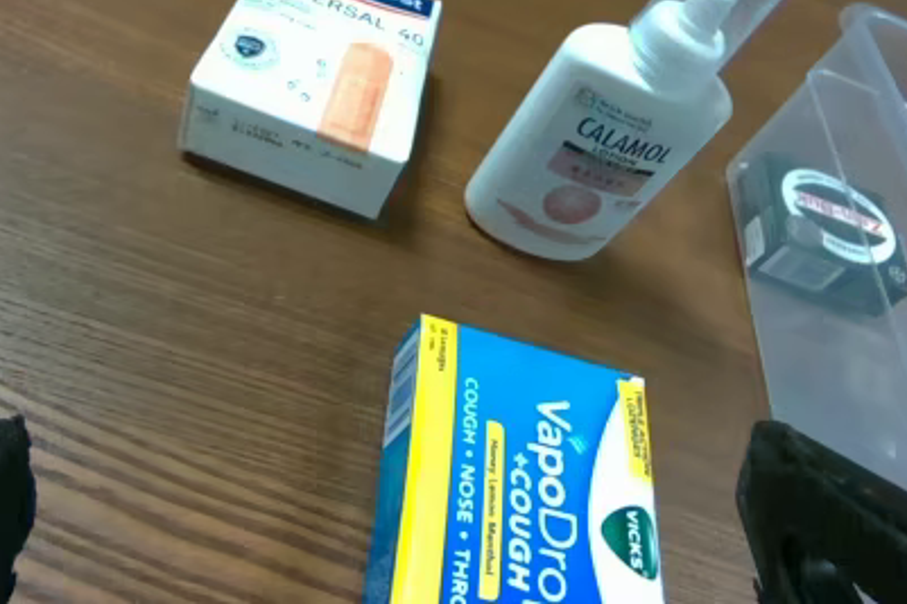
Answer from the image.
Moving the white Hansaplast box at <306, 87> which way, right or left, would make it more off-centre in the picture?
left
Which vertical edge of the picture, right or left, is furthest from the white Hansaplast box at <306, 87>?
right
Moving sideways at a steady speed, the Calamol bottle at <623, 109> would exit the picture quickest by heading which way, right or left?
right
